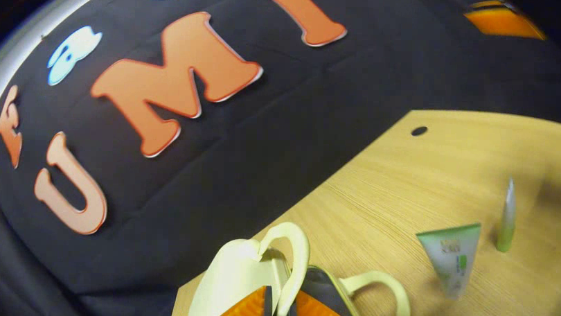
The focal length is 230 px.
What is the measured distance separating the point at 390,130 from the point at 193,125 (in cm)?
64.3

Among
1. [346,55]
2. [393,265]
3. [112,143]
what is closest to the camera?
[393,265]

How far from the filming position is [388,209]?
435 mm

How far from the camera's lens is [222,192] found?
1.982 feet

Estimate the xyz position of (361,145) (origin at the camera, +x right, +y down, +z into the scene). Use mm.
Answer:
(259, -53, 677)

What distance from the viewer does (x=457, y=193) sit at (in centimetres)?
33.5

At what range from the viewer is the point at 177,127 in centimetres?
53.3

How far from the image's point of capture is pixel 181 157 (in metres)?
0.553

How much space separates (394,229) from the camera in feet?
1.227

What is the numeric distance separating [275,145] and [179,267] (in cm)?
56.2

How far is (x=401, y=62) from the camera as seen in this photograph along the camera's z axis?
0.636 meters

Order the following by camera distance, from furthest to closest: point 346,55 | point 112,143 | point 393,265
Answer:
point 346,55, point 112,143, point 393,265

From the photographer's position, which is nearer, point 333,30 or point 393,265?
point 393,265

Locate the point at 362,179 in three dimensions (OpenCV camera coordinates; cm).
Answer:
(23.5, 6.5, 60.1)

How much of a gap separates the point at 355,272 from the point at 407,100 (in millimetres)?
662

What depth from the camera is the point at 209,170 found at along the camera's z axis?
581 millimetres

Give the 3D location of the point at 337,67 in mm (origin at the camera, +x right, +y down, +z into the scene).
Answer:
(166, -311, 597)

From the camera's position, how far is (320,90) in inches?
24.04

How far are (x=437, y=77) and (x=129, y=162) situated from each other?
3.694 ft

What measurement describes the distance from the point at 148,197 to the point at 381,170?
0.667 meters

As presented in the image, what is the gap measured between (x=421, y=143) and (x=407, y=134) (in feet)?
0.292
